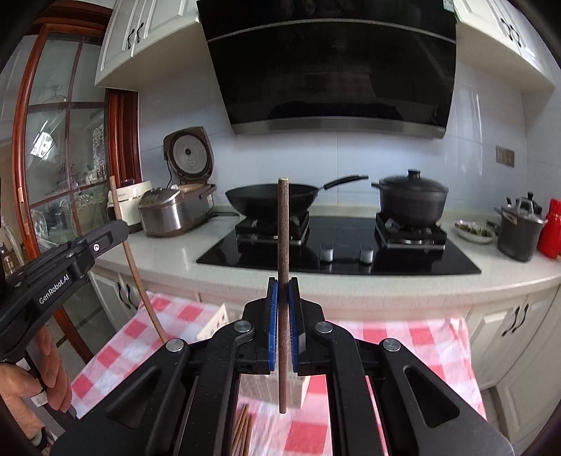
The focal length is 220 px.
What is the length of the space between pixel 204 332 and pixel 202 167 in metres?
0.848

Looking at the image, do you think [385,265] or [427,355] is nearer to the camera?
[427,355]

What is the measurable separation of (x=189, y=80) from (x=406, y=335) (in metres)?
1.373

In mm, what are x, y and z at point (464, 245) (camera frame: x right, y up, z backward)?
(622, -46, -543)

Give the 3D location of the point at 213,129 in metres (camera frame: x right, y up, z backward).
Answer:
(-0.338, 0.504, -0.949)

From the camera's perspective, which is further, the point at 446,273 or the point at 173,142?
the point at 173,142

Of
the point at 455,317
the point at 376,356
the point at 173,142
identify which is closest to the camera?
the point at 376,356

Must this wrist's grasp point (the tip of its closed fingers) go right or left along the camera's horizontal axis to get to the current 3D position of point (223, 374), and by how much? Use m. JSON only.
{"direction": "left", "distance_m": 0.019}

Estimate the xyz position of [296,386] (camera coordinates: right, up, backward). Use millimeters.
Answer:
(19, -200, -228)

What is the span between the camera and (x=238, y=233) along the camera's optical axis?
0.678 meters

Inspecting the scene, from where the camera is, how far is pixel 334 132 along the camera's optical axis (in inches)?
33.08

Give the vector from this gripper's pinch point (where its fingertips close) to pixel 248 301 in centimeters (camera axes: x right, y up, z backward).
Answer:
(-7.8, -12.3, -34.6)

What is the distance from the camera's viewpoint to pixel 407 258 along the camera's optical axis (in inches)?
20.29

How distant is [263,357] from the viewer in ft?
0.223

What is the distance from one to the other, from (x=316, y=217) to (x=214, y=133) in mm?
642

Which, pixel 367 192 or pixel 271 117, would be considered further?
pixel 367 192

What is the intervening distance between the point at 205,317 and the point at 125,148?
1220 millimetres

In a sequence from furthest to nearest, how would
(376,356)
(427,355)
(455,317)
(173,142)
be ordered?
(173,142) > (455,317) > (427,355) > (376,356)

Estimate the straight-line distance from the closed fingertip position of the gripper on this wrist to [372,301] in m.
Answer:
0.341

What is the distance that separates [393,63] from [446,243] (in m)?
0.638

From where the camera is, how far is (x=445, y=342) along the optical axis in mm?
325

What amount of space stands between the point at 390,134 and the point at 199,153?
0.852 m

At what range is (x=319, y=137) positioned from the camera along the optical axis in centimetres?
86.2

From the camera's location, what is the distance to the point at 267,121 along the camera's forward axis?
78.6cm

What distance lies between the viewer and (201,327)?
0.451 meters

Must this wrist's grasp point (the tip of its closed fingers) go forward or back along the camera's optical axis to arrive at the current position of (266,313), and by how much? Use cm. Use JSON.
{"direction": "back", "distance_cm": 3.9}

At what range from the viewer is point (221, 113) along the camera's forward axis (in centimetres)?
91.1
